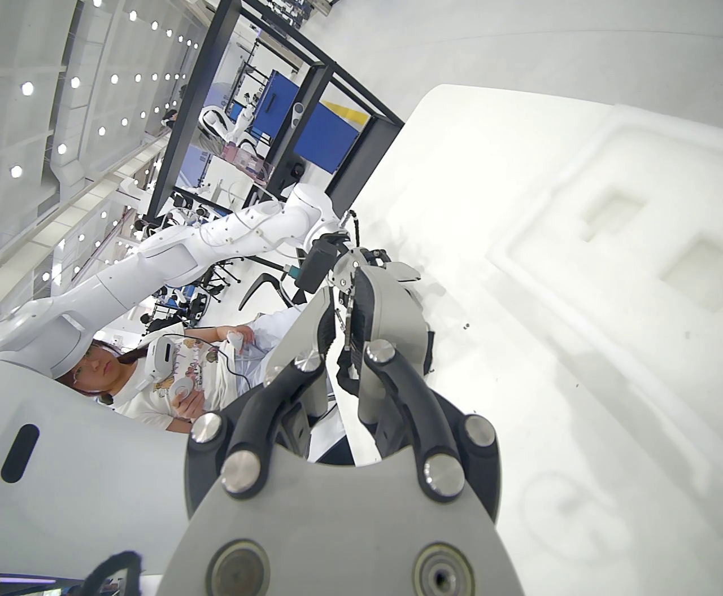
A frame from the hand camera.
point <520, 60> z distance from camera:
120.6 cm
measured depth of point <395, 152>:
62.6 cm
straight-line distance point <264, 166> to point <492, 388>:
114.7 cm
